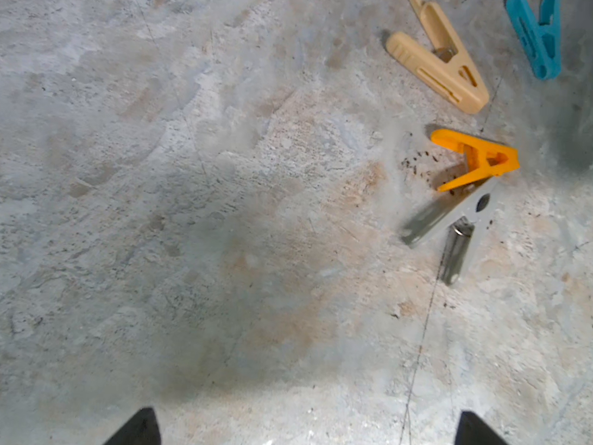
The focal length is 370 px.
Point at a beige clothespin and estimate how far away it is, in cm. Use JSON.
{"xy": [445, 67], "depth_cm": 18.2}
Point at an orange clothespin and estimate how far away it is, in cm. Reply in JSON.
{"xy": [492, 160], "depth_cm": 19.4}
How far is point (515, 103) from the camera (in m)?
0.204
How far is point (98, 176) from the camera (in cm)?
15.6
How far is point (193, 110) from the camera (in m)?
0.168
